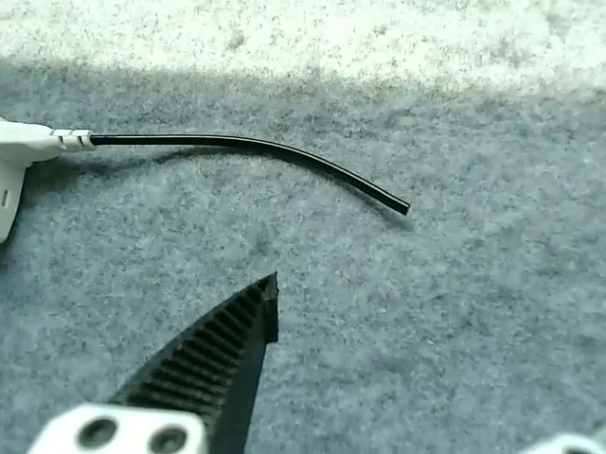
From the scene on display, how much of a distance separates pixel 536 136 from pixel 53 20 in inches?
8.52

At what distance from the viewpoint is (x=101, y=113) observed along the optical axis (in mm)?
185

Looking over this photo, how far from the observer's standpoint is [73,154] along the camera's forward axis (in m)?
0.18

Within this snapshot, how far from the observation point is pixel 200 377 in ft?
0.29

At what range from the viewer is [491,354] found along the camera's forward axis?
0.463 ft

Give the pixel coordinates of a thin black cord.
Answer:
(257,148)

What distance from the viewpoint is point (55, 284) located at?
0.562 feet

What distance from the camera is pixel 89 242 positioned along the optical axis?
173mm

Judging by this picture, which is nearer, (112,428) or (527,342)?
(112,428)

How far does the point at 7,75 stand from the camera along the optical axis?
0.650ft

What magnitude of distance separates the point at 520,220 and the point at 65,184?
0.583 feet

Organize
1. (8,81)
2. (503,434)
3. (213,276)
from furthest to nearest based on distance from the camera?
(8,81) > (213,276) > (503,434)

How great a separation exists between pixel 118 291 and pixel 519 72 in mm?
173

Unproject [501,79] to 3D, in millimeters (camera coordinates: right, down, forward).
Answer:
(74, -55, 160)

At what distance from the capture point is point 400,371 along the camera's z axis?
0.14 m

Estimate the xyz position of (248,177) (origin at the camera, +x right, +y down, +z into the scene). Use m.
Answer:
(-0.021, -0.020, 0.168)
